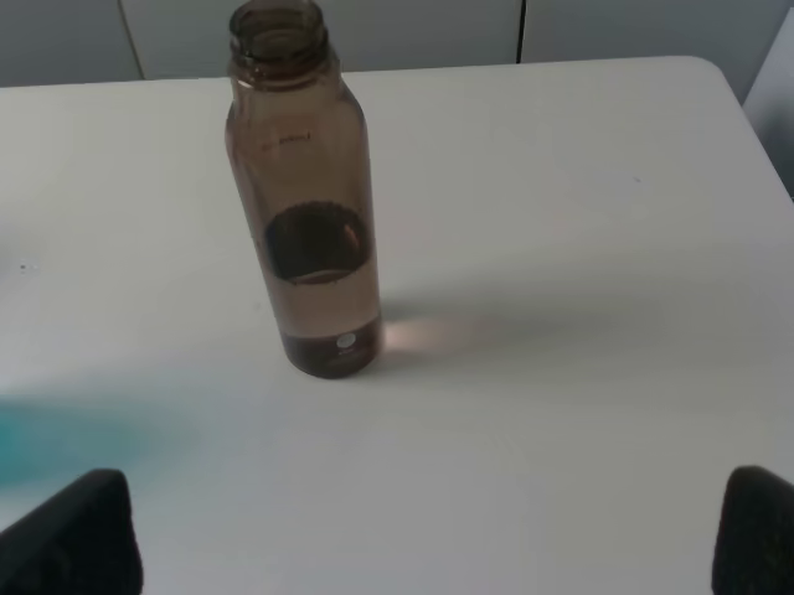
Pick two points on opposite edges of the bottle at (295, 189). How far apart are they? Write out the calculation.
Physical size ~ 6.0 cm
Endpoints: (239, 193), (369, 184)
Apparent size = sqrt((369 - 239)**2 + (193 - 184)**2) = 130 px
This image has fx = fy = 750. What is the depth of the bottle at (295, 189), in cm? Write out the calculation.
Depth = focal length * physical size / apparent size = 750 * 6.0 / 130 = 34.6 cm
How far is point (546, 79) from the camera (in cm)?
63.5
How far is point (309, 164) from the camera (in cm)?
32.7
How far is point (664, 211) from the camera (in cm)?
53.6
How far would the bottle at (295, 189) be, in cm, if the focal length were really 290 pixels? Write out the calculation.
Depth = focal length * physical size / apparent size = 290 * 6.0 / 130 = 13.4 cm
